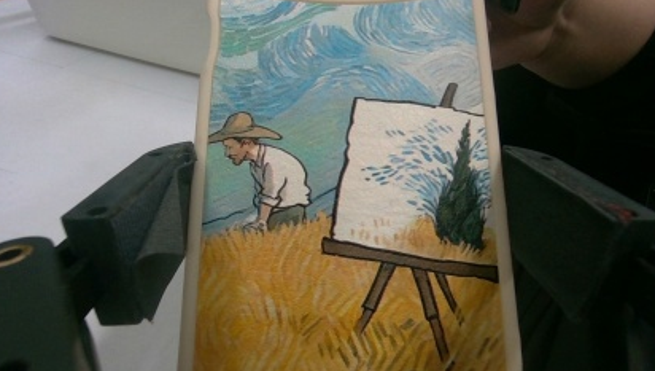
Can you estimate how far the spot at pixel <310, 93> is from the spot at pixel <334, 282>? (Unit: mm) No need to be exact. Approximately 47 mm.
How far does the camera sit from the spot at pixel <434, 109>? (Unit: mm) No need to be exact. The camera is 90 mm from the spot at pixel <434, 109>.
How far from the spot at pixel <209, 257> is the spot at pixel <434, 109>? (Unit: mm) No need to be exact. roughly 67 mm
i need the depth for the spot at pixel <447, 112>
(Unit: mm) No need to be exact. The depth is 90 mm.
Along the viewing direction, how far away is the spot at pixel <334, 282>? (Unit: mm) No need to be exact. I'd estimate 78 mm.
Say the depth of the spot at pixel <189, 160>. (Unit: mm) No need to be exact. Looks like 85 mm.
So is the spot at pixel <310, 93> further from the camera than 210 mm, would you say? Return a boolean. False
